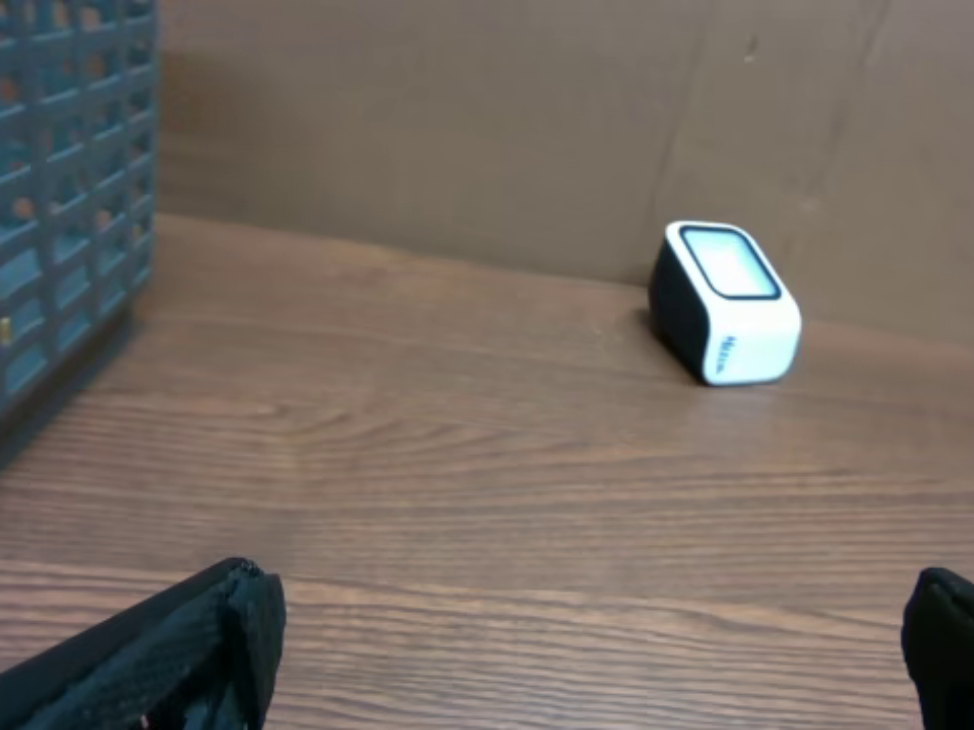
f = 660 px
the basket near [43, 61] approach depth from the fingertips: 0.202 m.
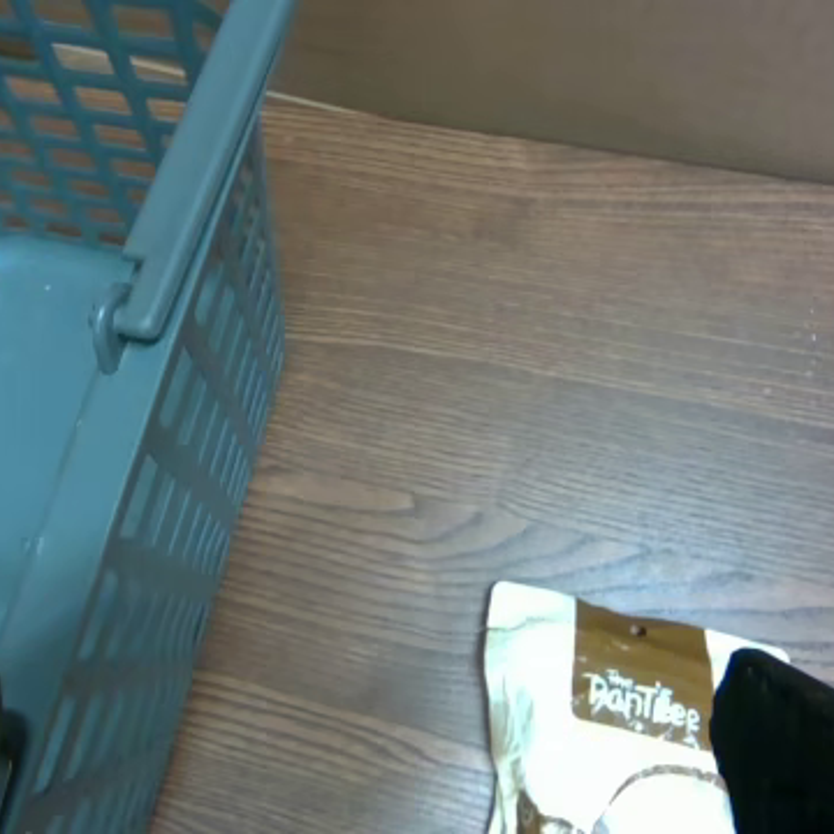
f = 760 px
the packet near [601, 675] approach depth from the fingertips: 0.205 m.
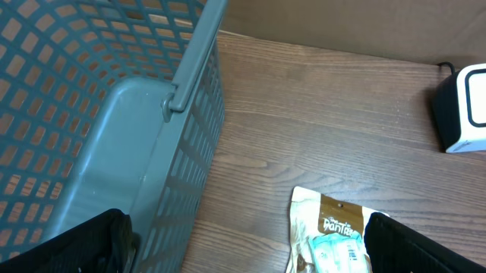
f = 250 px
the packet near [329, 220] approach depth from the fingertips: 0.207 m.
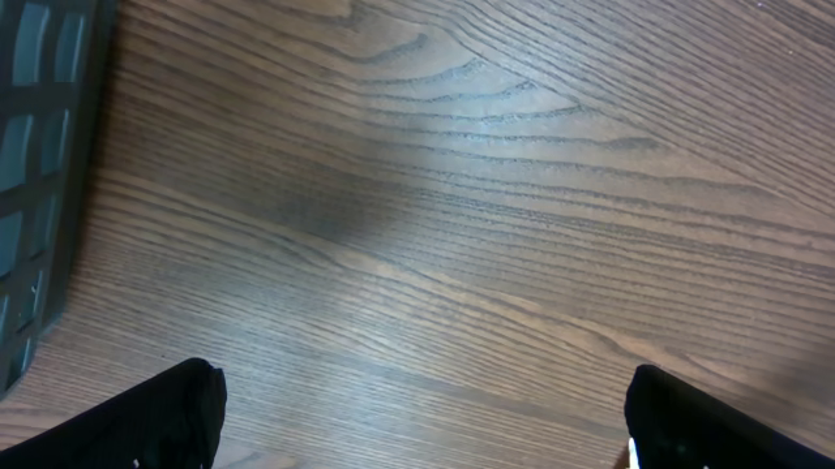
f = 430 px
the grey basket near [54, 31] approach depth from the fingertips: 0.089 m.
